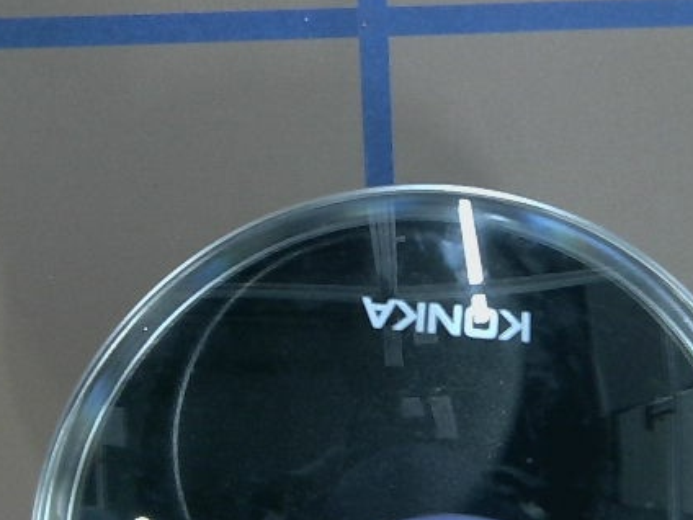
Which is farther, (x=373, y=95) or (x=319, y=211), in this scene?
(x=373, y=95)

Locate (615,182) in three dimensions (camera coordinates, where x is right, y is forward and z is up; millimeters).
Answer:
(93, 268, 27)

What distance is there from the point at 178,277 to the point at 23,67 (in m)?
0.109

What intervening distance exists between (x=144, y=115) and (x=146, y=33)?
0.027m

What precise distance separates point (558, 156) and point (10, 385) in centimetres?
20.3

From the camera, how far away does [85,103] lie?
278mm

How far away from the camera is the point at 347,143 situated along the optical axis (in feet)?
0.896

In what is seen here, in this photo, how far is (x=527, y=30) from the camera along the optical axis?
0.266m

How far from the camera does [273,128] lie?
0.275m

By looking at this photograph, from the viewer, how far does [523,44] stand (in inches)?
10.49

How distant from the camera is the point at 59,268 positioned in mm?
283

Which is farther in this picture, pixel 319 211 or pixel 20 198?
pixel 20 198

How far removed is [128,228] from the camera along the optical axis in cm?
28.1

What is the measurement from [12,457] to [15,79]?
128 millimetres

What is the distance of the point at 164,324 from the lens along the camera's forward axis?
23.0cm

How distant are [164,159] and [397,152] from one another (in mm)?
79

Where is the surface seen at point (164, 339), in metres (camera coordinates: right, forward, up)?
(-0.051, 0.233, -0.022)

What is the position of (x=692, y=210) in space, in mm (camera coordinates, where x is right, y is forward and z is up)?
(120, 267, 17)

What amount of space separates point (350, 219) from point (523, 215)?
48mm

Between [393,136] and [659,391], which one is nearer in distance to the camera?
[659,391]

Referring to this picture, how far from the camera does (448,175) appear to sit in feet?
0.893
